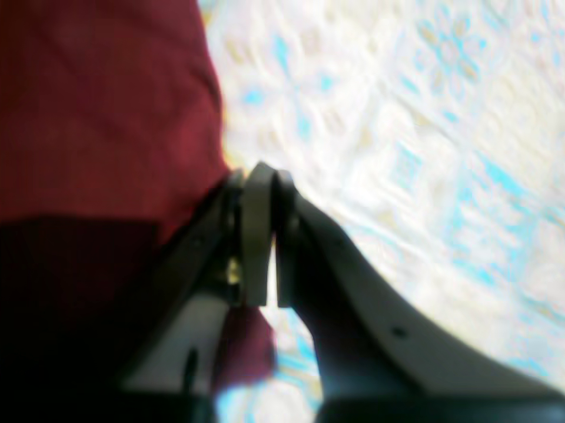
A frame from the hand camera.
[request] What's farther from the viewpoint: the surface at x=374, y=145 or the cloth seen at x=53, y=118?
A. the cloth seen at x=53, y=118 B. the surface at x=374, y=145
[reply] B
[request] which is nearer, the surface at x=521, y=231 or the surface at x=160, y=87
A. the surface at x=160, y=87 B. the surface at x=521, y=231
[reply] A
[request] Tell me which of the surface at x=548, y=332 and the surface at x=355, y=346 is more distant from the lens.
A. the surface at x=355, y=346 B. the surface at x=548, y=332
[reply] B
[request] Need the closer of the surface at x=550, y=244 and the surface at x=120, y=206 to the camera.
A. the surface at x=550, y=244 B. the surface at x=120, y=206
[reply] B
[request] How much is the distance from the surface at x=355, y=346 to the surface at x=160, y=87?
A. 8.0 cm B. 13.0 cm C. 21.1 cm D. 4.9 cm
[reply] B
